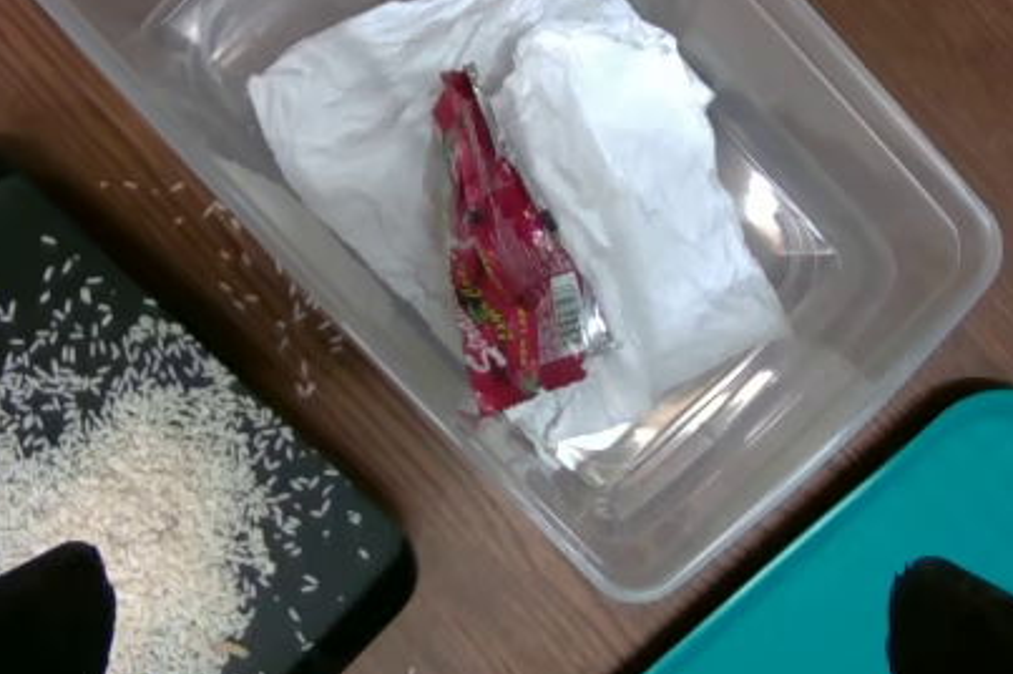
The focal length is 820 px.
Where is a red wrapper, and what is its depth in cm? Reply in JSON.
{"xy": [529, 308], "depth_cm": 32.4}
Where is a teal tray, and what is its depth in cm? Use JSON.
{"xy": [1009, 496], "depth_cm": 38.2}
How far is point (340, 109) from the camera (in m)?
0.354
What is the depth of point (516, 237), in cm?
32.7
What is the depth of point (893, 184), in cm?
30.5
